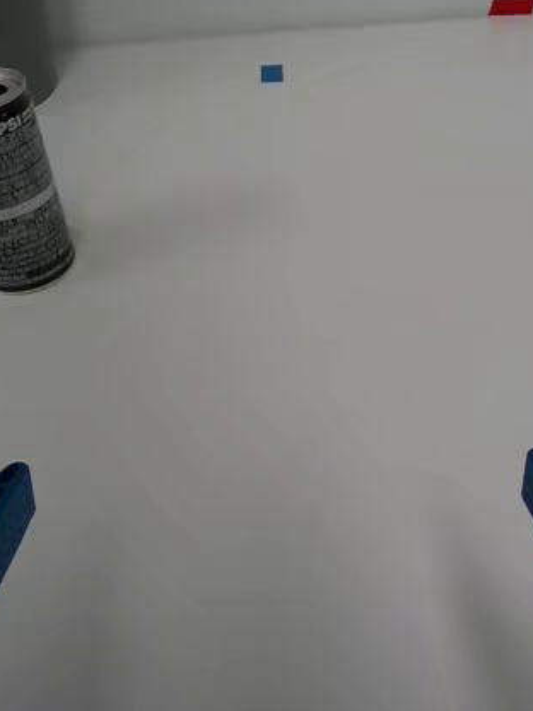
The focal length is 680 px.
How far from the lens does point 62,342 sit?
32.6 cm

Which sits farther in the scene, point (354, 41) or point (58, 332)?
point (354, 41)

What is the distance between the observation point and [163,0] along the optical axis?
0.602 metres

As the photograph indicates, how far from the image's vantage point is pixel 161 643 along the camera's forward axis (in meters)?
0.223

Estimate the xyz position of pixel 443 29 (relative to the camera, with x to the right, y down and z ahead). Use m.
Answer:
(0.170, -0.312, 0.611)

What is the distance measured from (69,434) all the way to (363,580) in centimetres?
13.2

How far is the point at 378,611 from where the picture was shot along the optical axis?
0.740ft

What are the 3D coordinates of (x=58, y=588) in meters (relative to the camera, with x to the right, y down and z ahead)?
(-0.071, 0.079, 0.237)

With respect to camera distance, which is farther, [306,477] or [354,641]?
[306,477]

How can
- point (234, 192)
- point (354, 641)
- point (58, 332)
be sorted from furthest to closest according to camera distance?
point (234, 192)
point (58, 332)
point (354, 641)

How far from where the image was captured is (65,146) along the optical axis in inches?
18.73

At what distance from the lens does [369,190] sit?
410 millimetres

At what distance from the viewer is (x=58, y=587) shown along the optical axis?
23.8 cm

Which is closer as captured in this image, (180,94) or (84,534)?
(84,534)

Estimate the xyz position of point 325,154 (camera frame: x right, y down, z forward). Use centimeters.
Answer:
(4.0, -13.7, 44.7)

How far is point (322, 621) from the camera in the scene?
0.224 m

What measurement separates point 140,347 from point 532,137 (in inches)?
12.33

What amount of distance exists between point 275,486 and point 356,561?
0.137 ft

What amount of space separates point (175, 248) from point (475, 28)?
1.402 feet

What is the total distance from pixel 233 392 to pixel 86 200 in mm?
195

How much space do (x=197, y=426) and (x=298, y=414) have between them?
0.139 ft

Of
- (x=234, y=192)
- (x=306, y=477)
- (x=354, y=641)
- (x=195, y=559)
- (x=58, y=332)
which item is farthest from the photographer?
(x=234, y=192)

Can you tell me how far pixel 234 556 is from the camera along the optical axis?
24.2 centimetres
